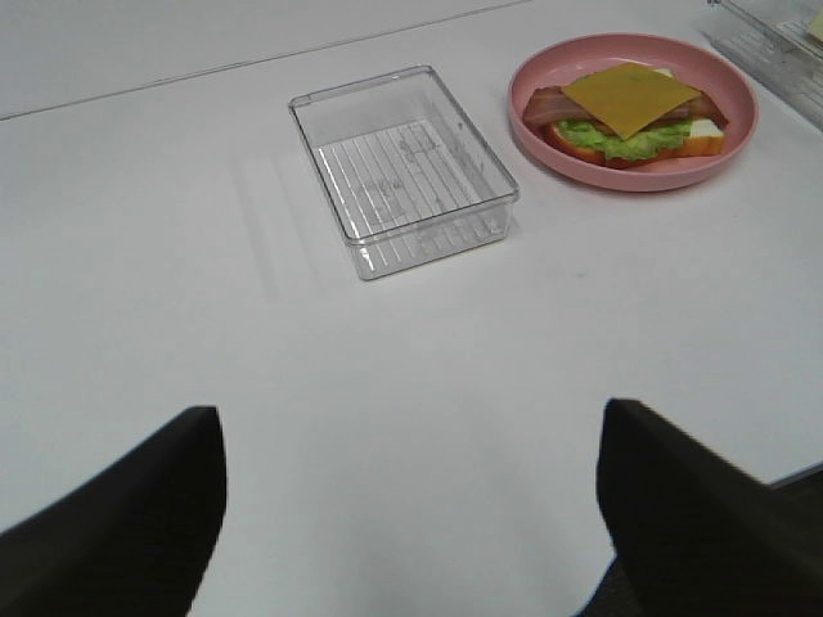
Is the strip of image to the left of the sandwich wider than the strip to its right?
yes

If the image were rotated by four quarter turns, would the sandwich sit on the right or left?
right

